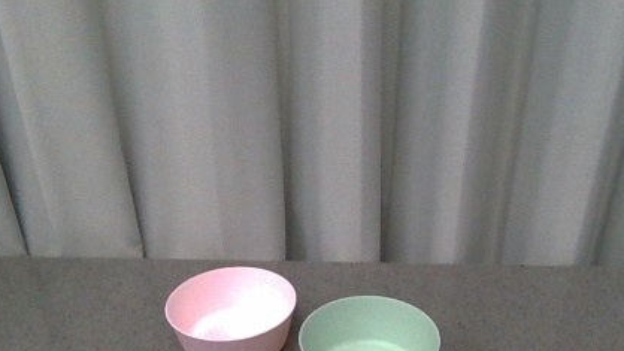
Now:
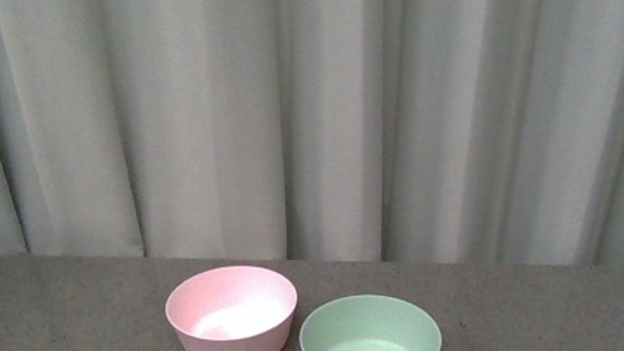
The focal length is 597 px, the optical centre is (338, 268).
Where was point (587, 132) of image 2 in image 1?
[585, 133]
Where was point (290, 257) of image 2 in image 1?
[289, 258]
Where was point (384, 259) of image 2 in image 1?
[383, 260]
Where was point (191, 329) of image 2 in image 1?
[191, 330]
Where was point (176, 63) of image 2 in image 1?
[176, 64]
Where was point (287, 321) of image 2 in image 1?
[286, 322]
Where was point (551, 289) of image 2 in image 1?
[550, 289]
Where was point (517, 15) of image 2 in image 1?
[515, 17]
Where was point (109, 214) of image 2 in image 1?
[109, 215]
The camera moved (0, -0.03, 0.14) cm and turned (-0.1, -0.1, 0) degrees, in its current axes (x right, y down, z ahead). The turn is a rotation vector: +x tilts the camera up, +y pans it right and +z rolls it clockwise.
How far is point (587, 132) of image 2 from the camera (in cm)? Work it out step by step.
Same point in image 1: (585, 133)
Lens distortion: small
Without the rotation = (585, 133) rotated by (0.1, 0.1, 0) degrees = (586, 132)
Disparity in x = 586 − 587 = -1 px, too small to triangulate
Estimated depth ≈ 64.3 cm
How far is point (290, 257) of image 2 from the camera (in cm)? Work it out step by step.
Same point in image 1: (289, 258)
Lens distortion: small
Without the rotation = (289, 258) rotated by (0.1, 0.1, 0) degrees = (290, 257)
Disparity in x = 290 − 290 = 0 px, too small to triangulate
Estimated depth ≈ 75.4 cm
